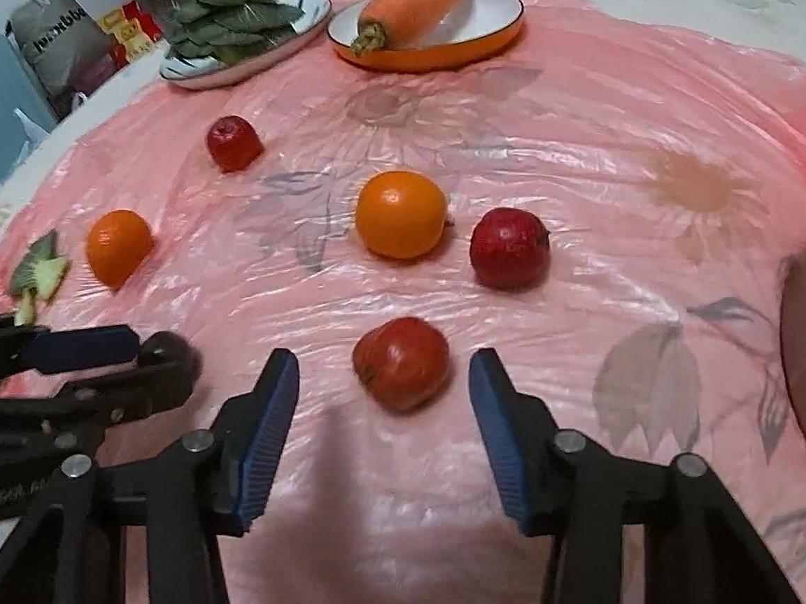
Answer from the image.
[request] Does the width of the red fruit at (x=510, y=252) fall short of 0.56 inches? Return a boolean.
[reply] False
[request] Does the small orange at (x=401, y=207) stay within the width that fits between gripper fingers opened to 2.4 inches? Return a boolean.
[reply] True
